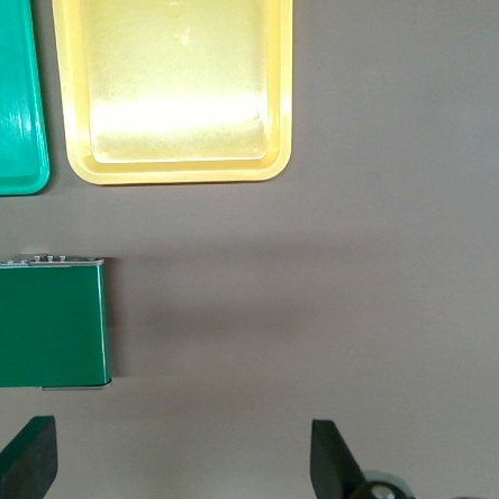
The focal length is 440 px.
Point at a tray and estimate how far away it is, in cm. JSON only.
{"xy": [177, 87], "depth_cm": 52.0}
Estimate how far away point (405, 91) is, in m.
0.531
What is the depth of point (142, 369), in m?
0.599
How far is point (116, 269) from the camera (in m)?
0.567
